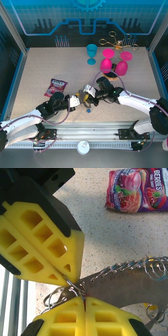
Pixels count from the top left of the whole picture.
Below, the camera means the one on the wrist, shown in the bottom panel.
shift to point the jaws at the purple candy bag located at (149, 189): right: 12.4 cm, then up: 6.8 cm
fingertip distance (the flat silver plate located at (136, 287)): 6.7 cm
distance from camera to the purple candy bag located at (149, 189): 25.9 cm
